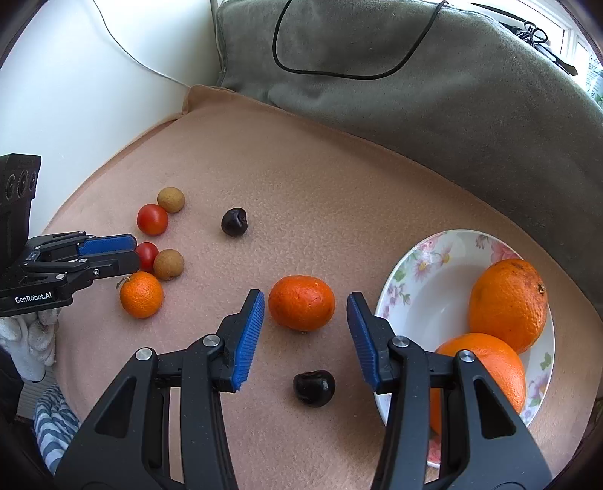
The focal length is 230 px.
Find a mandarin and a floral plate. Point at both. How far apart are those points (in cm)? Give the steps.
Mandarin: at (302, 302), depth ≈ 13.0 cm
Floral plate: at (426, 287), depth ≈ 14.8 cm
Offset across the image ≈ 8.9 cm
Depth offset = 14.8 − 13.0 = 1.8 cm
Total distance = √(offset across the image² + depth offset²) = √(8.9² + 1.8²) = 9.1 cm
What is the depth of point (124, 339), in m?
0.136
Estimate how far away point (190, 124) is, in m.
0.319
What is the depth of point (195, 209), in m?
0.216
